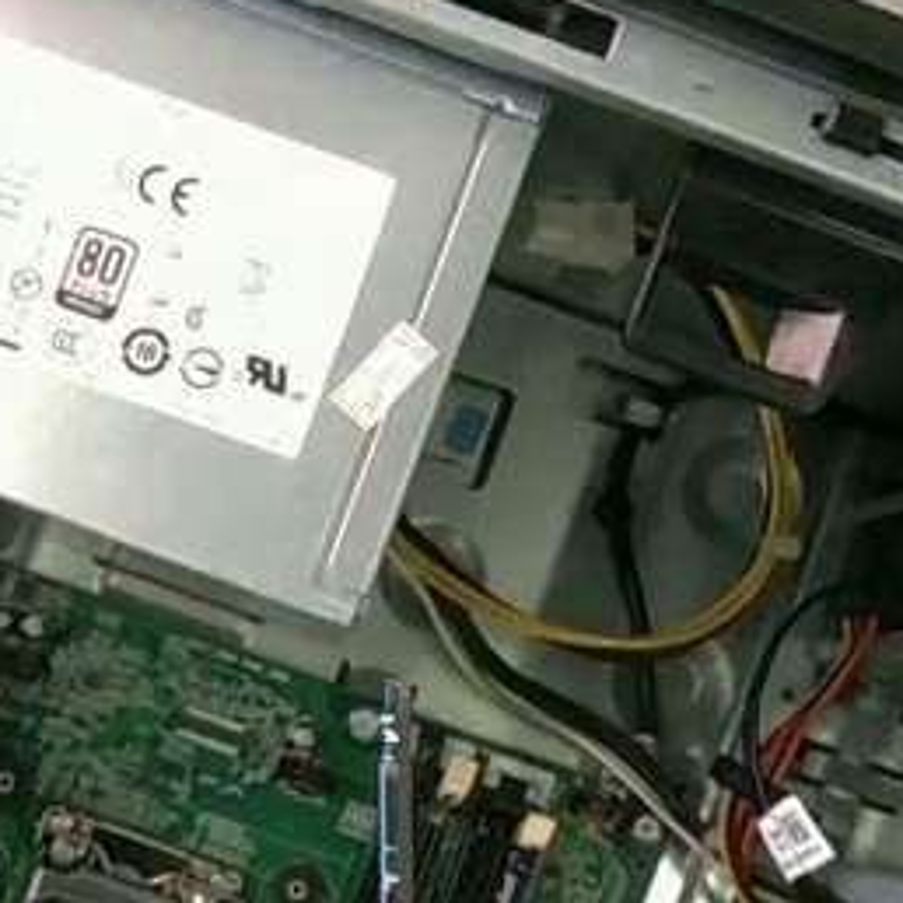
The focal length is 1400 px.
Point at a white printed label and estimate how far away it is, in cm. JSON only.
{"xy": [169, 257], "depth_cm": 19.4}
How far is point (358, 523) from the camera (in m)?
0.194
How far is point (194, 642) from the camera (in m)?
0.336
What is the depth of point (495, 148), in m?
0.195
